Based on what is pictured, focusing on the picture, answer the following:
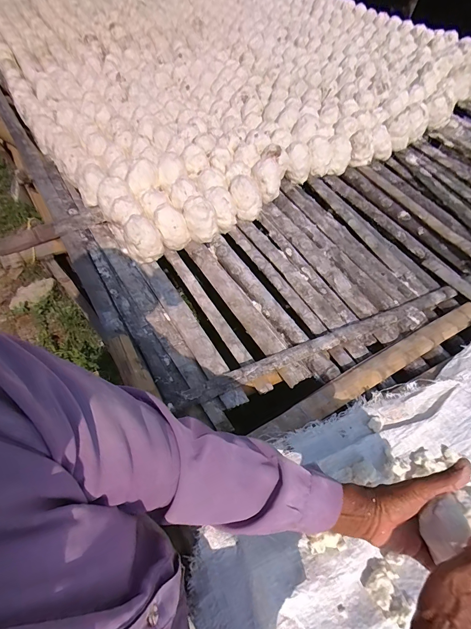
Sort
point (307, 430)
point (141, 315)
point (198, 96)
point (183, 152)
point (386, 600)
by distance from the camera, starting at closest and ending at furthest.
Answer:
point (386, 600) < point (307, 430) < point (141, 315) < point (183, 152) < point (198, 96)

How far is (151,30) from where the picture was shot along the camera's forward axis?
5.420 ft

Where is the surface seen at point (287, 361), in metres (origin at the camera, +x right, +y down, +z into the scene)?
(0.106, 0.101, 0.667)

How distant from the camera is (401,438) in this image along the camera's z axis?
57.8 centimetres

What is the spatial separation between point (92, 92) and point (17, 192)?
887mm

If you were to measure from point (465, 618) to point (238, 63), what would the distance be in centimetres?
170.7

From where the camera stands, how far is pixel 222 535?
1.456 feet

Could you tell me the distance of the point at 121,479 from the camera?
0.221 m

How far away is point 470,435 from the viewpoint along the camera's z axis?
0.591 m

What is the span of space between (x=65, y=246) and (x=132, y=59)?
1.055 m

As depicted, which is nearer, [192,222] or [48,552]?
[48,552]

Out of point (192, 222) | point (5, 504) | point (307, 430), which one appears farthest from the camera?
point (192, 222)

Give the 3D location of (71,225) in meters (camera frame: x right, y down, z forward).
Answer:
(-0.401, -0.210, 0.812)

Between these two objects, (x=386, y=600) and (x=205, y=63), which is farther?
(x=205, y=63)

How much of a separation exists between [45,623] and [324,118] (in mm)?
1284

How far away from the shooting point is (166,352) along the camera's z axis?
2.202 feet

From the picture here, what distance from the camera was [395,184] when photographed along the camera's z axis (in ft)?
3.480

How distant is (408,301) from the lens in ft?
2.592

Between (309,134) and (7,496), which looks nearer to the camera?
(7,496)

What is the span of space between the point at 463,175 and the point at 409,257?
1.463 feet

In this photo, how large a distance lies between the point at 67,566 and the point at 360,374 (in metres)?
0.607

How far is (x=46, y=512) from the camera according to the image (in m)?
0.157

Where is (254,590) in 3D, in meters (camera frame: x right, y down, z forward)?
(0.026, 0.374, 0.406)
